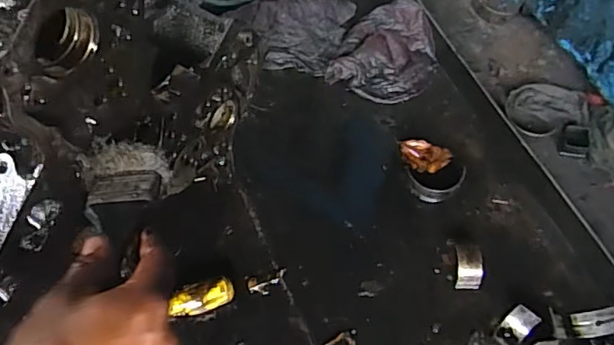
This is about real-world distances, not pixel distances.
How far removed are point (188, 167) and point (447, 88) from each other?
14.87 inches

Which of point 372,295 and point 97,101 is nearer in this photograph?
point 97,101

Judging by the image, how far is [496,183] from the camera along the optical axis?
658mm

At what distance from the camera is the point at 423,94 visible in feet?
2.359

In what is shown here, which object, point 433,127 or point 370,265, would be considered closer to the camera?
point 370,265

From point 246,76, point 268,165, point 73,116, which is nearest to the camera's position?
point 73,116

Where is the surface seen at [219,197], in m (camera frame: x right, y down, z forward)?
(-0.104, 0.029, 0.628)

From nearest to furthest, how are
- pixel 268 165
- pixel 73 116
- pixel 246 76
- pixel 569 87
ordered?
1. pixel 73 116
2. pixel 246 76
3. pixel 268 165
4. pixel 569 87

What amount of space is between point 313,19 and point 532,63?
316 mm

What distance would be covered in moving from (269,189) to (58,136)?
1.067 ft

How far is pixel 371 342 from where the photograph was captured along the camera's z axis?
55.7 cm

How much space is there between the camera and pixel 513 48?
78.2 centimetres

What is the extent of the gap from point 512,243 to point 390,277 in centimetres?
14.9

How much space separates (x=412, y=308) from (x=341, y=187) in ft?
0.533

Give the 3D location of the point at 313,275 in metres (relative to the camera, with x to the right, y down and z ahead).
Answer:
(0.007, 0.114, 0.592)

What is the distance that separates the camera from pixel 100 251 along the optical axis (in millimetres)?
320

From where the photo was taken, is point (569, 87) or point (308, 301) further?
point (569, 87)

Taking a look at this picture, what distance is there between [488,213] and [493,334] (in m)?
0.144

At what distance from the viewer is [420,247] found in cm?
61.5

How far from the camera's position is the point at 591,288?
57.8 cm

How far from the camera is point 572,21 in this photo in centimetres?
69.2

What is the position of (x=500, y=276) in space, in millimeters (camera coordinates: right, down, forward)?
(213, 115, 594)

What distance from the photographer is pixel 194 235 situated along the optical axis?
1.984 ft
